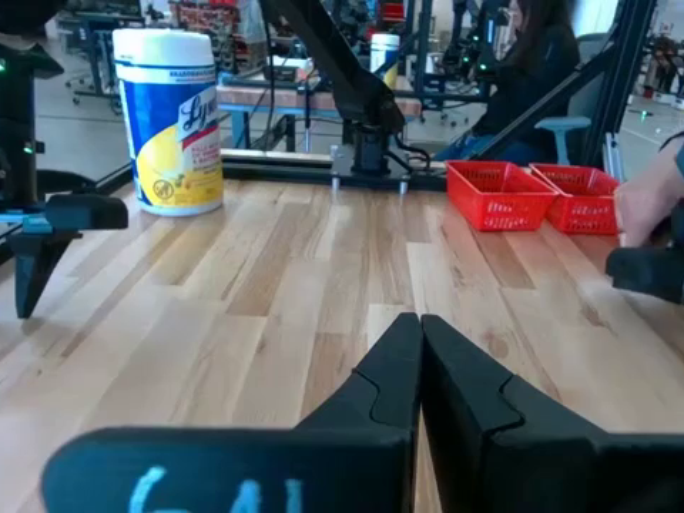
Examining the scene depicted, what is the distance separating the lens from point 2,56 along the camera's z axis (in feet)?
1.194

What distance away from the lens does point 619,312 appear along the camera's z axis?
0.420 meters

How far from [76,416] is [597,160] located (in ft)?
2.463

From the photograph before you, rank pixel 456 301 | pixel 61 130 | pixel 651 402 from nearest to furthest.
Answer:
pixel 651 402
pixel 456 301
pixel 61 130

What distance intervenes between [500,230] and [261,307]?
0.339 meters

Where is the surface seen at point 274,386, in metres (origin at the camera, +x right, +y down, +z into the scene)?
(-0.047, 0.093, 0.332)

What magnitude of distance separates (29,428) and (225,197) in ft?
1.384

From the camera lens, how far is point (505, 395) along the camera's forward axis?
6.5 cm

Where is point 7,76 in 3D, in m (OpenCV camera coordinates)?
(-0.247, -0.134, 0.365)

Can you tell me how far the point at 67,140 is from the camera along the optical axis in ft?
12.092

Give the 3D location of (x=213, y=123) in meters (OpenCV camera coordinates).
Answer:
(-0.156, -0.164, 0.584)

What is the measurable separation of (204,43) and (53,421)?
1.400ft

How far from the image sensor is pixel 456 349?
8.3 centimetres

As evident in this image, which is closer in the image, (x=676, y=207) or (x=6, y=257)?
(x=676, y=207)

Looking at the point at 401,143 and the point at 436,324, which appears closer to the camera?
the point at 436,324

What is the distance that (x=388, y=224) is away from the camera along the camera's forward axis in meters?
0.608

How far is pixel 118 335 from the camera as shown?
1.256ft

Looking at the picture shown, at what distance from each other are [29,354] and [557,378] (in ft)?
1.307

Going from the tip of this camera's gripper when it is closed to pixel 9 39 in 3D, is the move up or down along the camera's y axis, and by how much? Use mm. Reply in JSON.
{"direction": "up", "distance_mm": 183}

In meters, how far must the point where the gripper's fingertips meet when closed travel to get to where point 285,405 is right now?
0.229

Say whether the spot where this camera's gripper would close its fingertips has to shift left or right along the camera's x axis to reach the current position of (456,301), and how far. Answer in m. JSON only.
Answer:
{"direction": "right", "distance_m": 0.091}

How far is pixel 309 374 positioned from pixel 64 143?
3.984 metres

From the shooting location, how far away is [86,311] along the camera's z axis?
413 millimetres

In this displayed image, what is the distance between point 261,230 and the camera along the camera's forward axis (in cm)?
57.7

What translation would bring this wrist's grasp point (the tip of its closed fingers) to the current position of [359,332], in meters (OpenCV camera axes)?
(-0.004, 0.044, 0.283)

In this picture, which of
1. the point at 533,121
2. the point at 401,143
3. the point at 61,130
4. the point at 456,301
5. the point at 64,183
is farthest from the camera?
the point at 61,130
